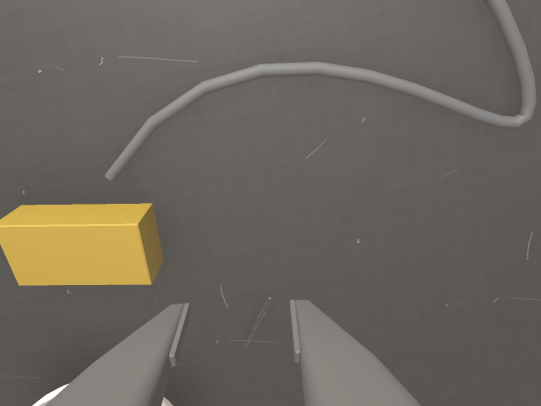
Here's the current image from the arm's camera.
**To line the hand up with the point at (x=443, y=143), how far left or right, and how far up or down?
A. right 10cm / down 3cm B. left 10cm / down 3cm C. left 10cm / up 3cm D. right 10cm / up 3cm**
D

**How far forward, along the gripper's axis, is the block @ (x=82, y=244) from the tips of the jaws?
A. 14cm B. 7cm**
B

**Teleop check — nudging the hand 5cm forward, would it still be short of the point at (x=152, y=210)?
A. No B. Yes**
B

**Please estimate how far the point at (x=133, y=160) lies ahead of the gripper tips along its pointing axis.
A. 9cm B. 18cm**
A

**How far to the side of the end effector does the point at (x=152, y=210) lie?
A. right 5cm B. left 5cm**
B

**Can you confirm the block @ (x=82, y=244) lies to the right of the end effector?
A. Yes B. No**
B

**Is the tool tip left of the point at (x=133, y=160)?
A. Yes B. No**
B

